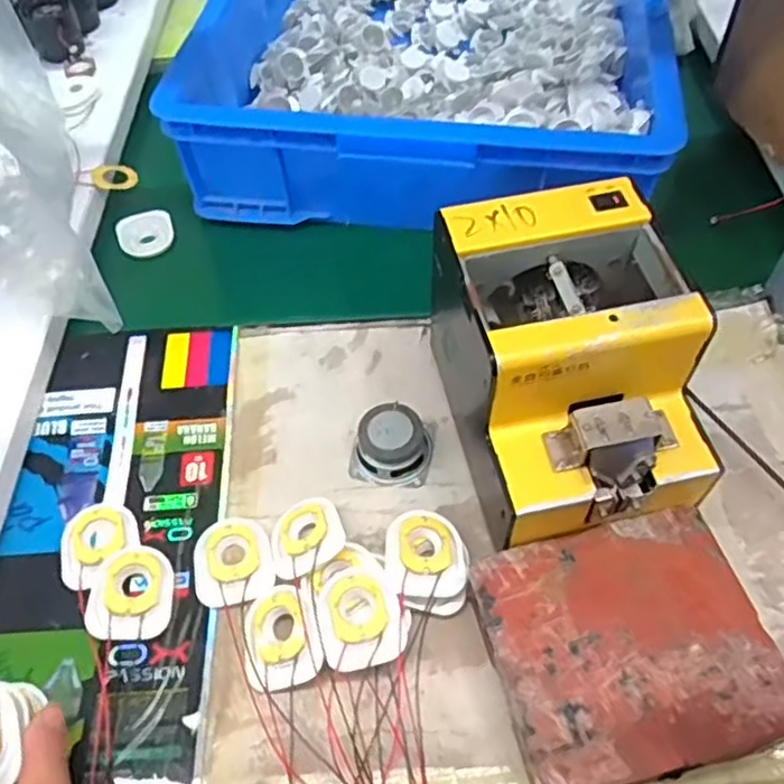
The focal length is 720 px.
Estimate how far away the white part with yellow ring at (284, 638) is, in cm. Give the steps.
Opposite edges: (284, 584), (284, 691)
Real size ~ 6.3 cm
Apparent size = 691 - 584 = 107 px
Distance = focal length * real size / apparent size = 720 * 6.3 / 107 = 42.4 cm
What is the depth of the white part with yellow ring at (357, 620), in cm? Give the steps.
Opposite edges: (363, 566), (363, 670)
Real size ~ 6.2 cm
Apparent size = 670 - 566 = 104 px
Distance = focal length * real size / apparent size = 720 * 6.2 / 104 = 42.9 cm
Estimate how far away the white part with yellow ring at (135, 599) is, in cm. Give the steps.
Opposite edges: (129, 548), (129, 641)
Real size ~ 5.8 cm
Apparent size = 641 - 548 = 93 px
Distance = focal length * real size / apparent size = 720 * 5.8 / 93 = 44.9 cm
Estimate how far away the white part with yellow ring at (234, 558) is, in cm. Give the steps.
Opposite edges: (232, 518), (232, 606)
Real size ~ 5.7 cm
Apparent size = 606 - 518 = 88 px
Distance = focal length * real size / apparent size = 720 * 5.7 / 88 = 46.6 cm
